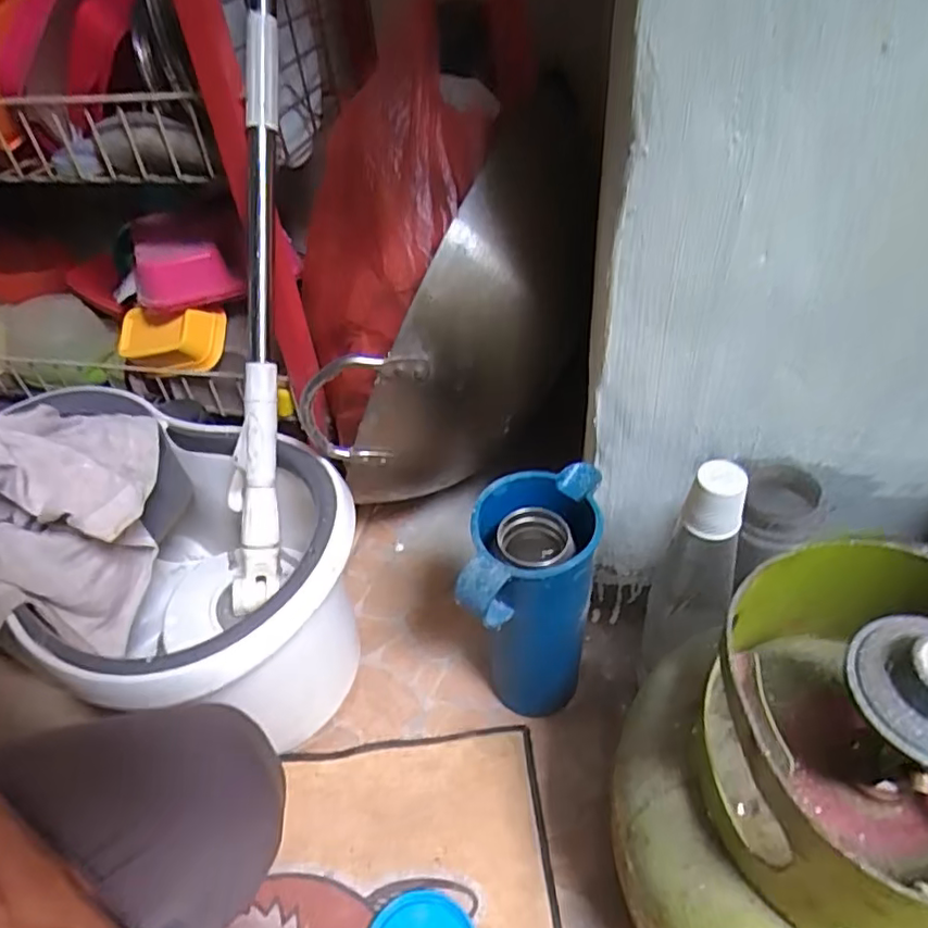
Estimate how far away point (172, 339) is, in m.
0.703
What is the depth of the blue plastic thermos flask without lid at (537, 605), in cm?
52.7
